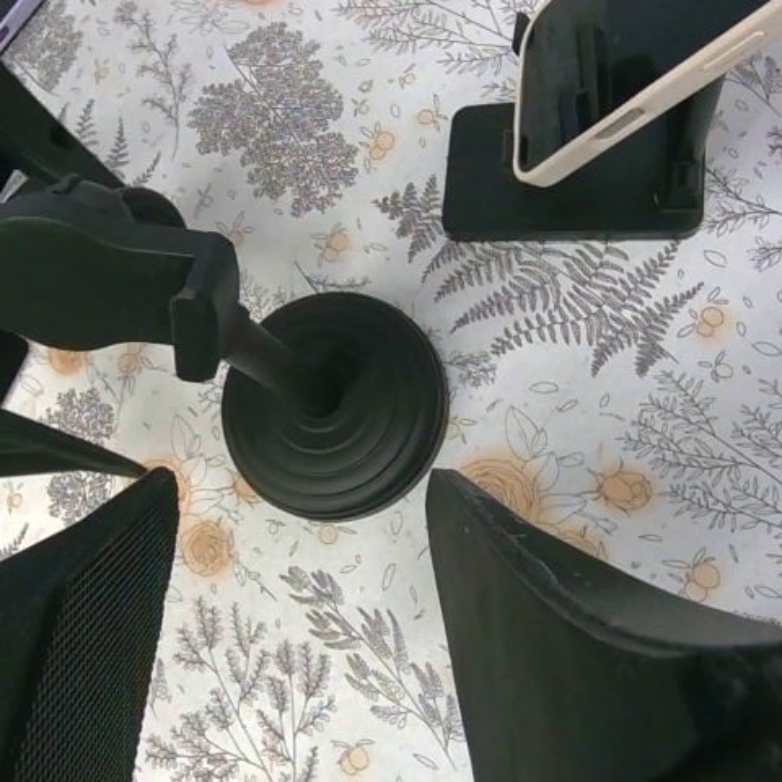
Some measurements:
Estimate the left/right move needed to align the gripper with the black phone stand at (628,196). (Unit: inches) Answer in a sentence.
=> The lateral shift required before the jaws line up with the black phone stand at (628,196) is 5.7 in to the right.
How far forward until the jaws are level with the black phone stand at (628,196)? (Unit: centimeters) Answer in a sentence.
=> Only counting the approach direction, the black phone stand at (628,196) is forward of the fingertip plane by 19.2 cm.
